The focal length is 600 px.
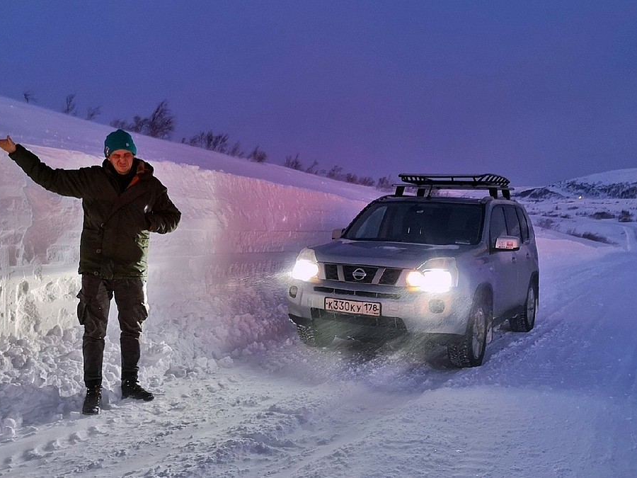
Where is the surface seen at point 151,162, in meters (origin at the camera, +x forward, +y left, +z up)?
(7.19, 2.01, 0.92)

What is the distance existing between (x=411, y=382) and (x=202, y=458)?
7.72 ft

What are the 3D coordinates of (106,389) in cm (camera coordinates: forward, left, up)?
(457, 163, -116)

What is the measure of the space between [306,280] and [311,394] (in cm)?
151

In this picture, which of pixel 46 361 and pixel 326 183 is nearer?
pixel 46 361

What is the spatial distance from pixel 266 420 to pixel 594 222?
5841cm

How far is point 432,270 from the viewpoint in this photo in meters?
5.72

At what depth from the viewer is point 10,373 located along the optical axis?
4.43 meters

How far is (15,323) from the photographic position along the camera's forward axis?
497 cm

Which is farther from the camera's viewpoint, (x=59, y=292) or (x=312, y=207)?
(x=312, y=207)

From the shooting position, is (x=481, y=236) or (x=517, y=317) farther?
(x=517, y=317)

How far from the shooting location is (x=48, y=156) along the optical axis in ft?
18.8

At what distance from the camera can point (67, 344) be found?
5.19 meters

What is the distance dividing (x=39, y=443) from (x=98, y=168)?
188 cm

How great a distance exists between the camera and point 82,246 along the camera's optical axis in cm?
428

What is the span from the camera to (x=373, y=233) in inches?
293

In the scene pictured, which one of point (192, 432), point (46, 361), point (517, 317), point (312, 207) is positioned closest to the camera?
point (192, 432)

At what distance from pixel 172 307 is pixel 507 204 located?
4363mm

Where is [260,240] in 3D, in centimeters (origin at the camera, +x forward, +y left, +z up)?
(890, 86, -2)

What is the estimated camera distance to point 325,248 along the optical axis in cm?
648

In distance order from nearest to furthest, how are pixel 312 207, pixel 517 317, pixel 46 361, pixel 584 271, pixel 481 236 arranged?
pixel 46 361
pixel 481 236
pixel 517 317
pixel 312 207
pixel 584 271

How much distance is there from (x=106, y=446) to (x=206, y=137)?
59.8 feet

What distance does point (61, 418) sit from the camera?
13.4 feet
